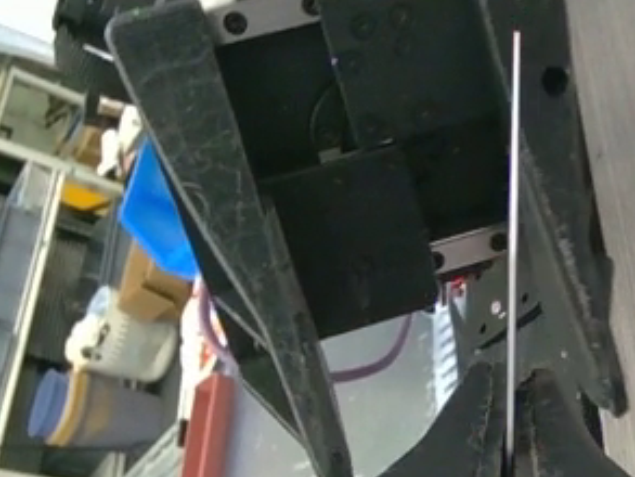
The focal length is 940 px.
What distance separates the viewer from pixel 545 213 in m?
0.212

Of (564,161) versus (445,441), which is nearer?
(445,441)

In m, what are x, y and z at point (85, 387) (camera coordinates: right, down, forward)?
(-0.859, 0.575, 3.859)

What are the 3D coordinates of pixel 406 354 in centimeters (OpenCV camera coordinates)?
(6.3, 8.1, 65.8)

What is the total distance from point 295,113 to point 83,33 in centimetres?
10.2

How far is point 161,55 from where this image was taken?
22.6cm

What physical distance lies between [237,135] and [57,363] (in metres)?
4.159

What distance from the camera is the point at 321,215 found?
252 mm

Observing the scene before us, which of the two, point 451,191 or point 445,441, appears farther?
point 451,191

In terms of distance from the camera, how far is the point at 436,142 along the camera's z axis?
252mm

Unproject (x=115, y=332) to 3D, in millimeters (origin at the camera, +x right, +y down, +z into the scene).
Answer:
(-752, 370, 3887)

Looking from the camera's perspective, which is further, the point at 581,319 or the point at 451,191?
the point at 451,191

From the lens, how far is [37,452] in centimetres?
399.0

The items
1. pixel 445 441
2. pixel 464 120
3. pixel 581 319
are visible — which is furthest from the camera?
pixel 464 120

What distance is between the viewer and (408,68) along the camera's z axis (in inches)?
9.54

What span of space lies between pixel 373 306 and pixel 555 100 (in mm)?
79

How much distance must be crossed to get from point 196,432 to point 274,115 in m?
0.701

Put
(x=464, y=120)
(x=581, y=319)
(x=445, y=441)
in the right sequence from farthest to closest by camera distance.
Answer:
1. (x=464, y=120)
2. (x=581, y=319)
3. (x=445, y=441)

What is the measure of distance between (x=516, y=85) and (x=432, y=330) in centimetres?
42.4

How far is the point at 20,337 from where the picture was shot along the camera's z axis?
166.25 inches

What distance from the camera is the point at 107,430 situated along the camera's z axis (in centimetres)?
386.2

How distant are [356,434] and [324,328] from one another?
43.7 centimetres

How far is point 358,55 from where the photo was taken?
0.789 feet
